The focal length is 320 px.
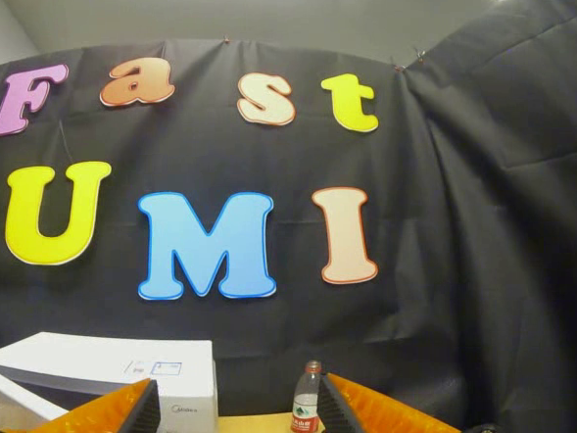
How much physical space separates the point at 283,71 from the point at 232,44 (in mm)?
227

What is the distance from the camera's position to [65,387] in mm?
297

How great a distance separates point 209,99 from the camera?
880 mm

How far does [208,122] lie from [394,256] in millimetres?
696

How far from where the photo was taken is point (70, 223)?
66.0cm

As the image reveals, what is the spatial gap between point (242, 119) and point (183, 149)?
208 mm

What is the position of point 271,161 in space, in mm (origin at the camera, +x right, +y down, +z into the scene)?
(-43, -178, 873)

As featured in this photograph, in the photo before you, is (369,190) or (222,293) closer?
(222,293)

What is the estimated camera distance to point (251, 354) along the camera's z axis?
27.80 inches

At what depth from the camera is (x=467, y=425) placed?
63.4 cm

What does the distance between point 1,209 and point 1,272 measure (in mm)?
209

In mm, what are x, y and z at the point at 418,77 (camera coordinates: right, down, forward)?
(541, -633, 1075)

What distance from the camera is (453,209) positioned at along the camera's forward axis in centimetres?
90.9

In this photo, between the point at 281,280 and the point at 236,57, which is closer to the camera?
the point at 281,280

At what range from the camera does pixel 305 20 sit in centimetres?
162.7

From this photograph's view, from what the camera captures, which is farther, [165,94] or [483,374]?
[165,94]

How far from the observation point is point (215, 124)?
85.9cm

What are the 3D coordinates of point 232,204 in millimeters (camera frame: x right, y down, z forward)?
(-144, -37, 805)

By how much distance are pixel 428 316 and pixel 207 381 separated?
72.2 cm

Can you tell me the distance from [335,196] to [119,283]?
0.642 m

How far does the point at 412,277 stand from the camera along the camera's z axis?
0.877 meters
